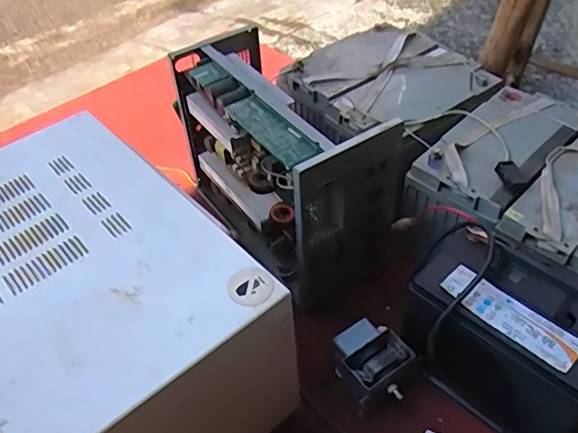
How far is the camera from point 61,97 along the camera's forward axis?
5.016 feet

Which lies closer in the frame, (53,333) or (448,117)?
(53,333)

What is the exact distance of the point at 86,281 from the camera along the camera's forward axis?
620 millimetres

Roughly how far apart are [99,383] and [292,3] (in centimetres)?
156.9

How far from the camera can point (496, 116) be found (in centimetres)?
94.6

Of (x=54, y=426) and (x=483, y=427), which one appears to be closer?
(x=54, y=426)

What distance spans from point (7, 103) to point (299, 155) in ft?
3.769

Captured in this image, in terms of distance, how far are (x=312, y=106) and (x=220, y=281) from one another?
522mm

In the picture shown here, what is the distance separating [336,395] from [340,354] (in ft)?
0.222

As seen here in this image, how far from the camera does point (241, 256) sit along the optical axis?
2.100 ft

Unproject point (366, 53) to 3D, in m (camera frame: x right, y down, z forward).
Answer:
(0.158, -0.332, 1.095)

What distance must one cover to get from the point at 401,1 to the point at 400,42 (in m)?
0.704

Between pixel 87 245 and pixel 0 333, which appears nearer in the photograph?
pixel 0 333

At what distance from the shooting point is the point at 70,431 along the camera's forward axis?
503 millimetres

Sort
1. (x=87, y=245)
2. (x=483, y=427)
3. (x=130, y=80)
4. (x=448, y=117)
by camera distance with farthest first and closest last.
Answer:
(x=130, y=80) > (x=448, y=117) > (x=483, y=427) > (x=87, y=245)

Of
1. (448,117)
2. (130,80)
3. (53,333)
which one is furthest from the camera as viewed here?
(130,80)

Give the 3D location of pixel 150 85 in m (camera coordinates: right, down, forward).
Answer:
(-0.376, -0.356, 1.461)

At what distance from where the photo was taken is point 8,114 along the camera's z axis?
1445 millimetres

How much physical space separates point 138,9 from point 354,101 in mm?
1246

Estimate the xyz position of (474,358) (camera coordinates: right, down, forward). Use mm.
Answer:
(271, 207, 784)

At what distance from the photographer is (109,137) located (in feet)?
2.730

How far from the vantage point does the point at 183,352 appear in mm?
557

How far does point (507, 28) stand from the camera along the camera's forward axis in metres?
1.033
